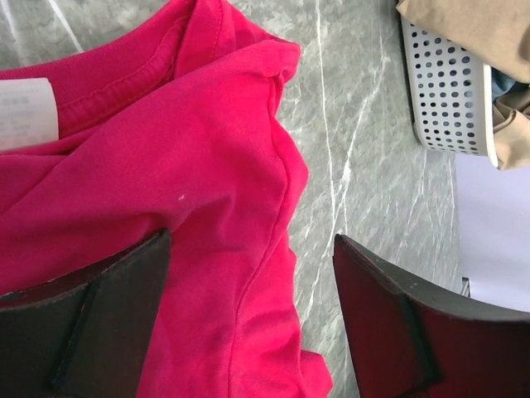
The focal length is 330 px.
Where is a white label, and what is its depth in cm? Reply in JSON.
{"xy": [28, 107], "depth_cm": 10.4}
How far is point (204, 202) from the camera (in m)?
0.157
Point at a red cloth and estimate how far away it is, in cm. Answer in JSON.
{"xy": [174, 143], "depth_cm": 14.1}
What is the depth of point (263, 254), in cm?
18.8
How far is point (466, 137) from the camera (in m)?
0.361
